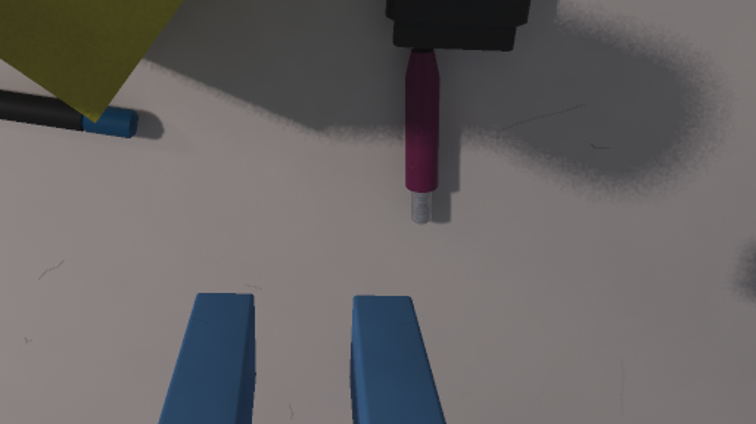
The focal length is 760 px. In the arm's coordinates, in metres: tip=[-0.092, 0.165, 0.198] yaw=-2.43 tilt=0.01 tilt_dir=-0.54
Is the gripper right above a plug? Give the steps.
Plug: at (422, 131)
Spot straight below the gripper: (307, 64)
Error right in the image ≈ 0.029 m
Error up in the image ≈ -0.015 m
Image right, in the arm's axes = (cos(yaw), sin(yaw)) = (cos(-2.43), sin(-2.43)) = (-0.757, -0.653)
Image up, in the arm's axes = (-sin(yaw), cos(yaw)) = (0.653, -0.757)
Move = error right × image right + error up × image up = 0.029 × (-0.757, -0.653) + (-0.015) × (0.653, -0.757) = (-0.032, -0.008) m
New position = tip + move = (-0.092, 0.165) + (-0.032, -0.008) = (-0.124, 0.157) m
Length of the move = √((-0.032)² + (-0.008)²) = 0.033 m
Lined up (within 0.02 m)? 0.033 ≥ 0.02, so no
